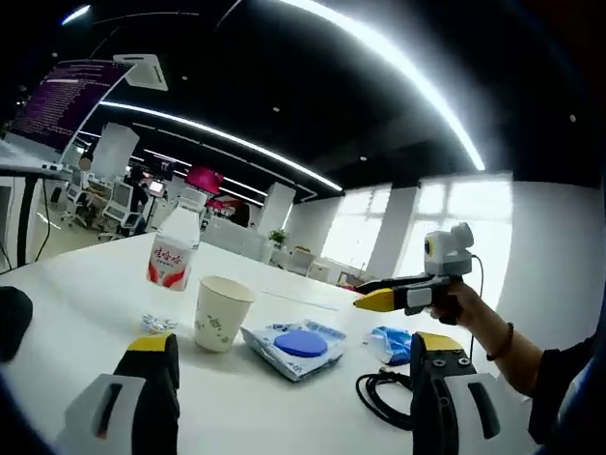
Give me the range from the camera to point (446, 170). approx. 2634 mm
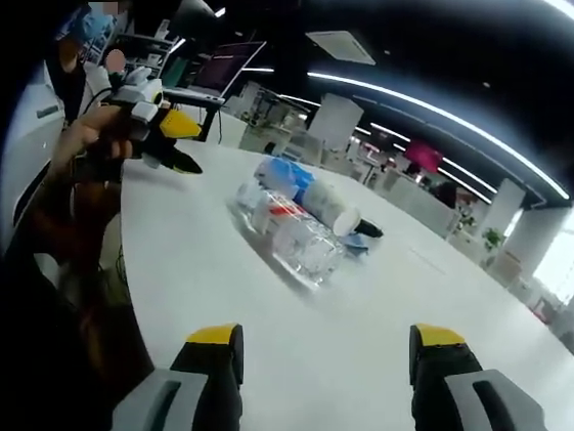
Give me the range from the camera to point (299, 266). approx. 228 mm
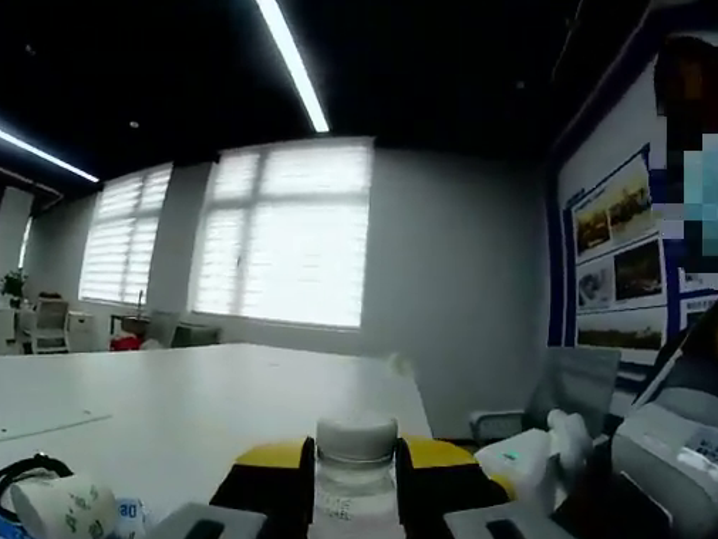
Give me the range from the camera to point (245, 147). approx. 2996 mm
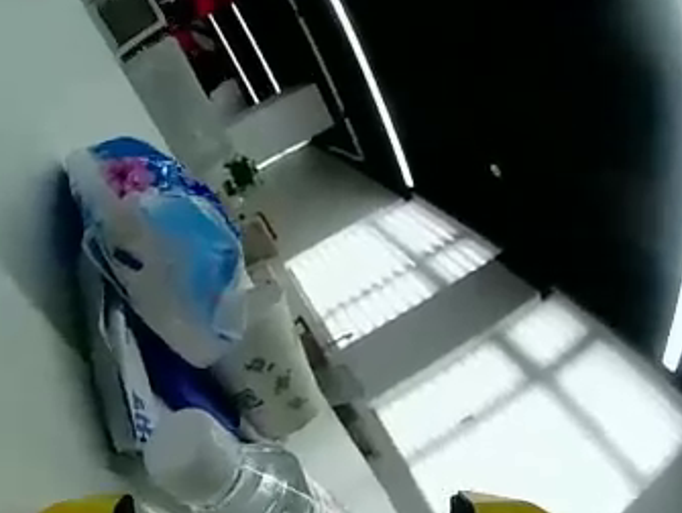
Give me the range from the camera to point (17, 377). approx. 136 mm
